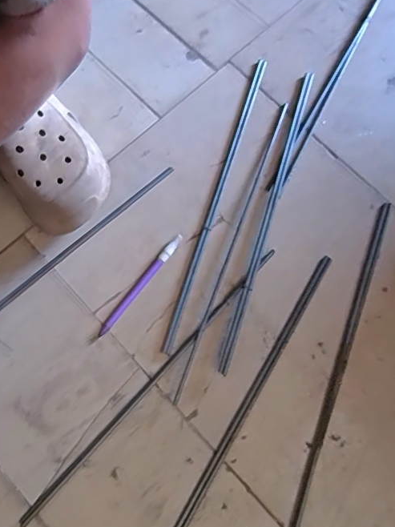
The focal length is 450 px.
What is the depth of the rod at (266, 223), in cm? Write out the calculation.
Edge pixels: (310, 73), (220, 373)
Actual span parallel to the image plane ≈ 37.1 cm
Apparent span = √((310 - 220)² + (373 - 73)²) = 313 px
Depth = focal length × actual span / apparent span = 450 × 37.1 / 313 = 53.3 cm
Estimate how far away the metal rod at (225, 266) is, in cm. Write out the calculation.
Edge pixels: (285, 102), (172, 404)
Actual span parallel to the image plane ≈ 37.8 cm
Apparent span = √((285 - 172)² + (404 - 102)²) = 322 px
Depth = focal length × actual span / apparent span = 450 × 37.8 / 322 = 52.8 cm
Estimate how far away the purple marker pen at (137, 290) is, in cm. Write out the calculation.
Edge pixels: (180, 235), (97, 337)
Actual span parallel to the image plane ≈ 15.2 cm
Apparent span = √((180 - 97)² + (337 - 235)²) = 132 px
Depth = focal length × actual span / apparent span = 450 × 15.2 / 132 = 51.8 cm
